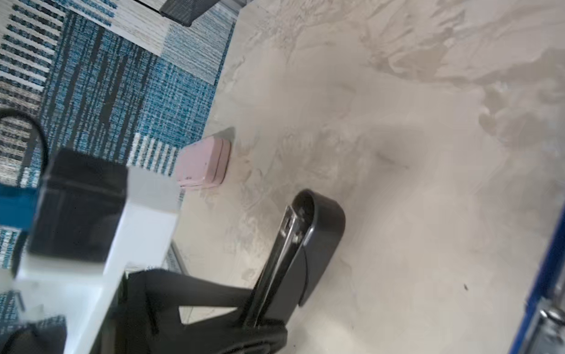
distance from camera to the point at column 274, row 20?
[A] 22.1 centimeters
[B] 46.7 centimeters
[B]
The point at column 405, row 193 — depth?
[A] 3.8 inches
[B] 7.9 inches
[B]
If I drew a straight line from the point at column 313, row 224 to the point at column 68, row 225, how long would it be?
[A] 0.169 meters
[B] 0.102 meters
[B]
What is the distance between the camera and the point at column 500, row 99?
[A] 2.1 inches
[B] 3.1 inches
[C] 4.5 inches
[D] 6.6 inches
[D]
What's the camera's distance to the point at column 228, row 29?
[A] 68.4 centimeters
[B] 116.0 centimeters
[A]
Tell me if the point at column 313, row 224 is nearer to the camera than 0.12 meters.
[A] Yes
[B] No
[B]
